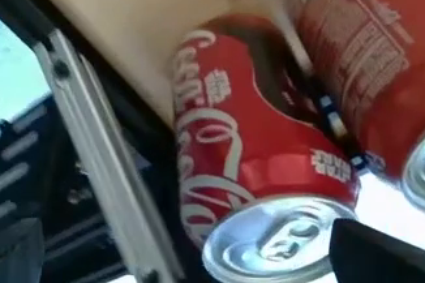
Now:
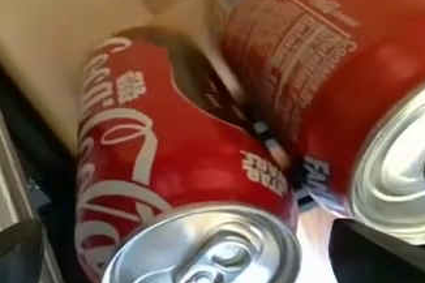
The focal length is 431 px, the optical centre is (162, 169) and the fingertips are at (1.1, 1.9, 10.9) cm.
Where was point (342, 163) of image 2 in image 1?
[395, 159]
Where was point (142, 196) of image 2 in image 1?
[232, 189]
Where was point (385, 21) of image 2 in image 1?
out of view
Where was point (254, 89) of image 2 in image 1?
[325, 77]
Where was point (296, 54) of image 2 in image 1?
[360, 60]
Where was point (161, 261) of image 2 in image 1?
[248, 234]
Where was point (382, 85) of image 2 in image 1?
out of view
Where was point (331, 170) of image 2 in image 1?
[387, 163]
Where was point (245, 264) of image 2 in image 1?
[315, 235]
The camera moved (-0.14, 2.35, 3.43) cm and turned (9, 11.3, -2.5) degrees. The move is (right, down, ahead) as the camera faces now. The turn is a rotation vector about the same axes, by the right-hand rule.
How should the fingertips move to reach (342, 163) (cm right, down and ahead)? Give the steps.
In image 1: (395, 159)
Lens distortion: small
Corrected for the turn = (395, 159) rotated by (-9, -11.3, 2.5) degrees = (295, 233)
Disparity in y = 233 − 163 = 70 px
Pixels from centre = 233 − 169 = 64 px
Depth = (focal length × move down − pixels from centre × move ahead) ÷ disparity = (431 × 2.35 − 64 × 3.43) ÷ 70 = (1012.85 − 219.52) ÷ 70 = 793.33 ÷ 70 = 11.3 cm
Right of the camera = (x − centre x) × depth ÷ focal length = (342 − 162) × 11.3 ÷ 431 = 4.7 cm
Down from the camera = (y − centre y) × depth ÷ focal length = (163 − 169) × 11.3 ÷ 431 = -0.2 cm
From the fingertips = (right, down, depth) − fingertips = (4.7, -0.2, 11.3) − (1.1, 1.9, 10.9) = (3.6, -2.1, 0.4) cm
Is that point where the fingertips would close? maybe
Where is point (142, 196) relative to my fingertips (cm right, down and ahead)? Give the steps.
In image 1: (232, 189)
Lens distortion: small
Corrected for the turn = (232, 189) rotated by (-9, -11.3, 2.5) degrees = (144, 259)
Disparity in y = 259 − 196 = 63 px
Pixels from centre = 259 − 169 = 90 px
Depth = (focal length × move down − pixels from centre × move ahead) ÷ disparity = (431 × 2.35 − 90 × 3.43) ÷ 63 = (1012.85 − 308.7) ÷ 63 = 704.15 ÷ 63 = 11.2 cm
Right of the camera = (x − centre x) × depth ÷ focal length = (142 − 162) × 11.2 ÷ 431 = -0.5 cm
Down from the camera = (y − centre y) × depth ÷ focal length = (196 − 169) × 11.2 ÷ 431 = 0.7 cm
From the fingertips = (right, down, depth) − fingertips = (-0.5, 0.7, 11.2) − (1.1, 1.9, 10.9) = (-1.6, -1.2, 0.3) cm
Is that point where the fingertips would close? maybe
